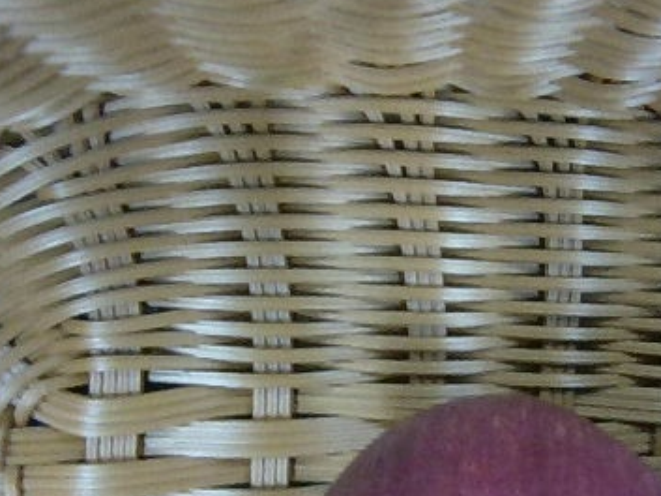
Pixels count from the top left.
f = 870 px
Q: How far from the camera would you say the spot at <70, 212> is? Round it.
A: Roughly 7 inches
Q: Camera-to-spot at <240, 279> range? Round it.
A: Roughly 7 inches
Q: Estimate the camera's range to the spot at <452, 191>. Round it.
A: Roughly 8 inches
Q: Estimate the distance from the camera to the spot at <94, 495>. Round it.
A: Roughly 8 inches
